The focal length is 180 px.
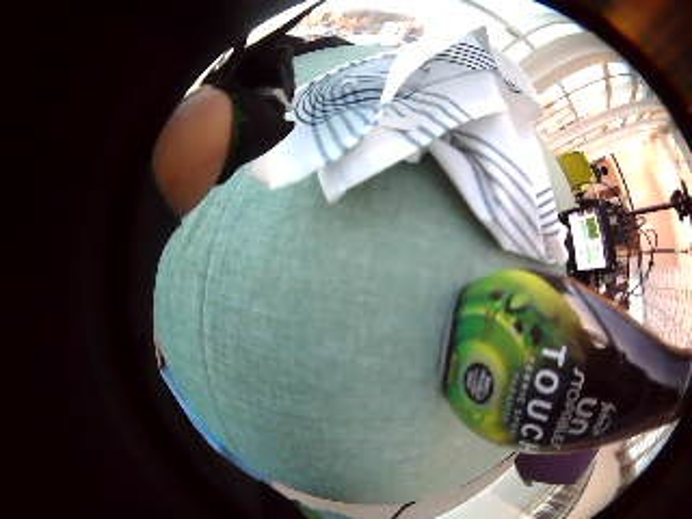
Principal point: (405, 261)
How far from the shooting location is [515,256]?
0.607 ft

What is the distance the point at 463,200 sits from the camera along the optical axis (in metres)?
0.171

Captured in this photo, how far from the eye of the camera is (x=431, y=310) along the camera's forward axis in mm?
135

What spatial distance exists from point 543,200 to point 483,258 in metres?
0.108

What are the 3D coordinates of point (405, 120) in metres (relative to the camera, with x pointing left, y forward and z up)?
(0.000, 0.107, 0.108)

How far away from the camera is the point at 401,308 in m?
0.127

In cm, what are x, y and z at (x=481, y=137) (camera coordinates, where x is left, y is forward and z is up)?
(-6.8, 12.5, 11.3)

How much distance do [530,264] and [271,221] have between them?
282 millimetres

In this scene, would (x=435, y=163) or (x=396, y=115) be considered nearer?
(x=396, y=115)

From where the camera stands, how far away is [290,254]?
108 millimetres

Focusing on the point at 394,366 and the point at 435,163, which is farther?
the point at 435,163

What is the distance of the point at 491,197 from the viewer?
0.136 metres

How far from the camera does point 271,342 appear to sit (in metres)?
0.090

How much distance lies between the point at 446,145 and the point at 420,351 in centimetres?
18.0

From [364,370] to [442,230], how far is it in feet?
0.427

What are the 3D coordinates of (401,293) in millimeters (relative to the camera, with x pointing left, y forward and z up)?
(3, 130, -23)

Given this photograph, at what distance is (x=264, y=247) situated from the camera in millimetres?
101

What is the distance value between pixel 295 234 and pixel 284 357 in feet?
0.289

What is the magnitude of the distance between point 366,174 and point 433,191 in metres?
0.073

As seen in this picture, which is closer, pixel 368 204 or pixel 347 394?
pixel 347 394

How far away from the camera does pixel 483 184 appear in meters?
0.137
